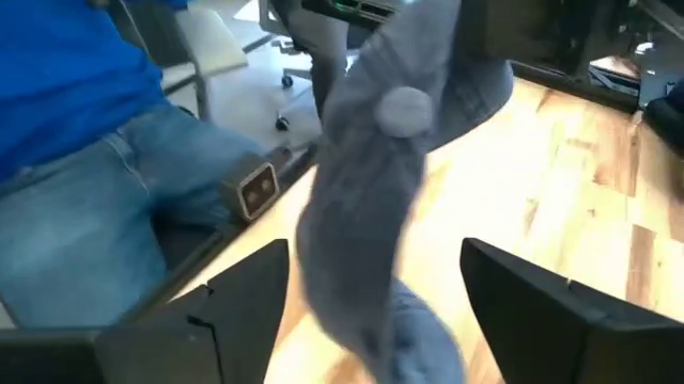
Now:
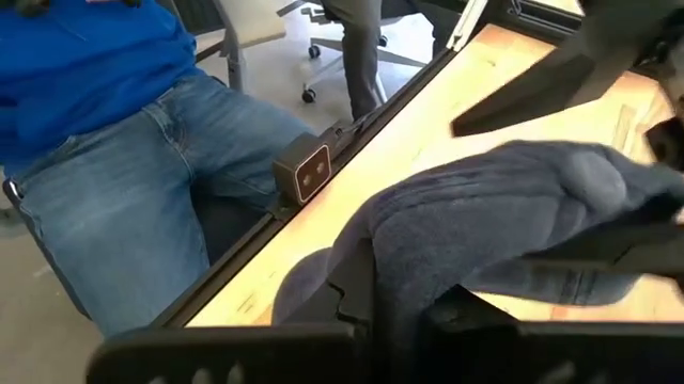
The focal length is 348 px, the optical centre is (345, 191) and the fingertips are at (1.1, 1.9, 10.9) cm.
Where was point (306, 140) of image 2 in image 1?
[250, 158]
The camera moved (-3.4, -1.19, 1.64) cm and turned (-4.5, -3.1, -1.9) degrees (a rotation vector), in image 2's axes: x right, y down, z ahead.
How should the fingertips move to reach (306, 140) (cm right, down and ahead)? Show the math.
Match in image 1: (250, 158)
Lens distortion: small
With the camera's turn undone = (250, 158) rotated by (4.5, 3.1, 1.9) degrees = (271, 128)
Disparity in x = 271 - 306 = -35 px
Pixels from centre = 271 - 345 = -74 px
Depth = (focal length * move right - pixels from centre * move ahead) / disparity = (348 * (-3.4) - (-74) * 1.64) / (-35) = (-1183.2 - (-121.36)) / (-35) = -1061.84 / (-35) = 30.3 cm
Right of the camera = (x - centre x) * depth / focal length = (306 - 345) * 30.3 / 348 = -3.4 cm
Down from the camera = (y - centre y) * depth / focal length = (140 - 191) * 30.3 / 348 = -4.4 cm
From the fingertips = (right, down, depth) - fingertips = (-3.4, -4.4, 30.3) - (1.1, 1.9, 10.9) = (-4.5, -6.3, 19.4) cm
Between the fingers? no
